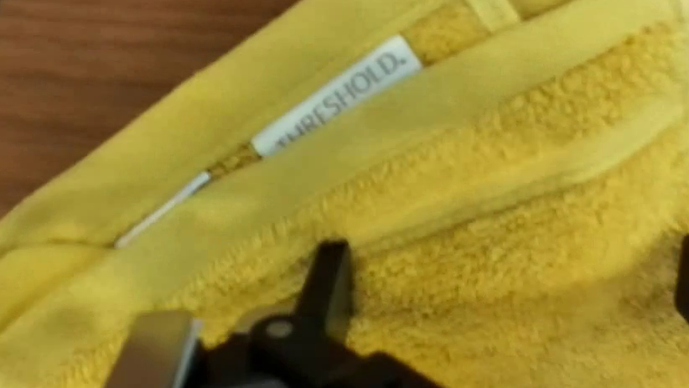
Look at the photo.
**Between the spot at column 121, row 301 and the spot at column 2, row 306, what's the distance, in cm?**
2.7 cm.

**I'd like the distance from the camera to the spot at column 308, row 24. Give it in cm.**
13.6 cm.

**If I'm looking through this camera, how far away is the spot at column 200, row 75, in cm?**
14.0 cm.

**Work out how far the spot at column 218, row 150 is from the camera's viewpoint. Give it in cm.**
14.6 cm.

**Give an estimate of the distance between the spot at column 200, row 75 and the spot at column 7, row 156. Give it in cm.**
5.2 cm.

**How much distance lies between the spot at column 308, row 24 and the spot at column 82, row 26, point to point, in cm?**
5.0 cm.

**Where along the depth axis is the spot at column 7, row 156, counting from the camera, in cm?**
15.5 cm.

